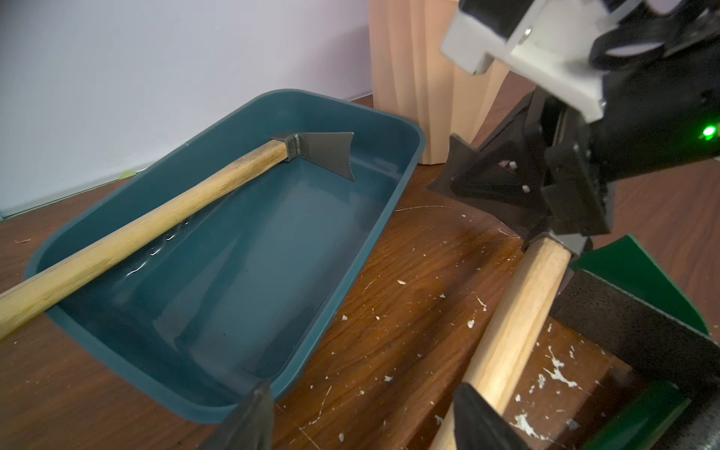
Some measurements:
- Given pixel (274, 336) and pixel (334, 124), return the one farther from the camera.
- pixel (334, 124)
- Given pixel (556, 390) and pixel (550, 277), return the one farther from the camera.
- pixel (556, 390)
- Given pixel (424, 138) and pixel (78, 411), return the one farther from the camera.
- pixel (424, 138)
